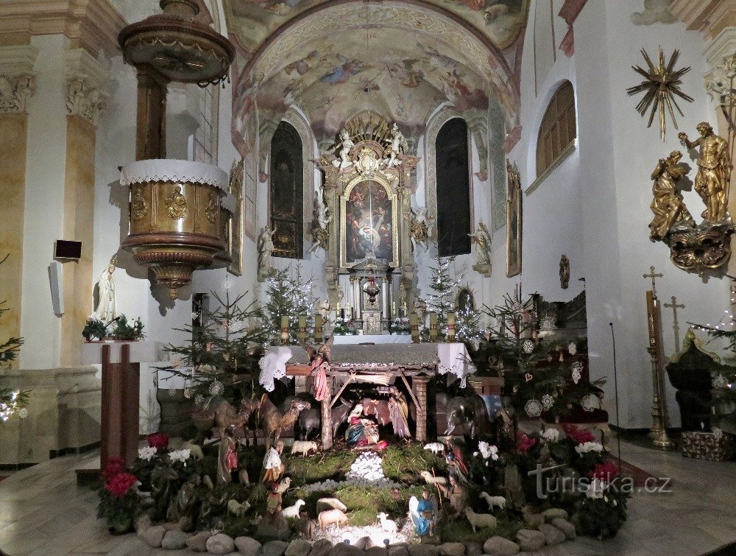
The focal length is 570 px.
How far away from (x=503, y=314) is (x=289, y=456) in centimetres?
266

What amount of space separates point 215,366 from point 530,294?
8269 mm

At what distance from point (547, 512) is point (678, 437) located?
3921 mm

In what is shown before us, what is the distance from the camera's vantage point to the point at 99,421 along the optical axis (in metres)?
7.41

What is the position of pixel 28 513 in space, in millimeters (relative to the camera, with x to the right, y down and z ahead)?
(-2736, 1897, 4586)

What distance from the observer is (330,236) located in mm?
18484

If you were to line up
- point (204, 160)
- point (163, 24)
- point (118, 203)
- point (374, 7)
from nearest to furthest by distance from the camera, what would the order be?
point (163, 24)
point (118, 203)
point (204, 160)
point (374, 7)

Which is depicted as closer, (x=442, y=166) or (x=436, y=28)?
(x=436, y=28)

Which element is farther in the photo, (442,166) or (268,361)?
(442,166)

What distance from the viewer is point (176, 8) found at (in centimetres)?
709

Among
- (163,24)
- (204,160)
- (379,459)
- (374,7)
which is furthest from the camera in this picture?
(374,7)

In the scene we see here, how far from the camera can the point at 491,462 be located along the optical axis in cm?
464

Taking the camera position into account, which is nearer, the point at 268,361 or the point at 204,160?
the point at 268,361

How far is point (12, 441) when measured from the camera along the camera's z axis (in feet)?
21.3

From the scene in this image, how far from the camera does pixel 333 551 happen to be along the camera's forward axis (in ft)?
11.4

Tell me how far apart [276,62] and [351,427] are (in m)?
11.8

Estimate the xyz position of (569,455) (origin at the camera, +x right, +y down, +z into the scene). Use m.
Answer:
(1.65, 1.45, 4.66)

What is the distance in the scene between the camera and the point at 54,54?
743cm

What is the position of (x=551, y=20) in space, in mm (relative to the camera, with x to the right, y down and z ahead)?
(3603, -5040, 11172)

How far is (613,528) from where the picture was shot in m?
3.78

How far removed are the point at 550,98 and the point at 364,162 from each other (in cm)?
824

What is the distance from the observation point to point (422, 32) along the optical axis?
14891 mm

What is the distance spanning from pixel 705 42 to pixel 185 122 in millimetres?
7440
